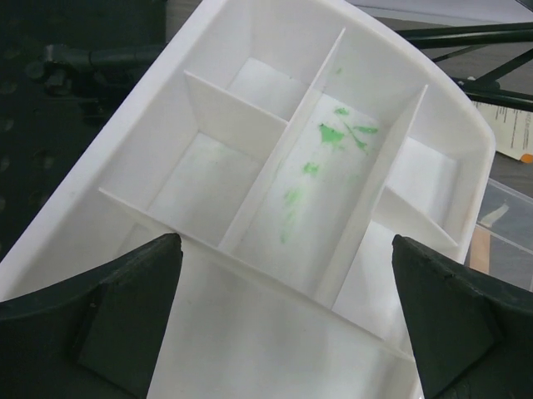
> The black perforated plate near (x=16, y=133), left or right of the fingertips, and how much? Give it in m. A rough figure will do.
Left 0.29 m.
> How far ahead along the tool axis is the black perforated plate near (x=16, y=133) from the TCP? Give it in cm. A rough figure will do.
Around 21 cm.
